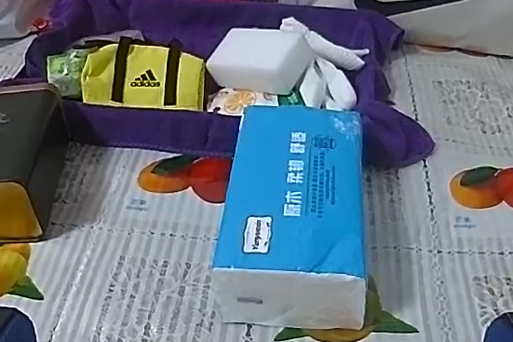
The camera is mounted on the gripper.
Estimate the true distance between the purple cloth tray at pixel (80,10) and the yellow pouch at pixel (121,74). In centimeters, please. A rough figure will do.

17 cm

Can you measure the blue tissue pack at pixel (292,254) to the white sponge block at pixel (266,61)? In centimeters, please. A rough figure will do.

21 cm

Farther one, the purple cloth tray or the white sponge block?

the purple cloth tray

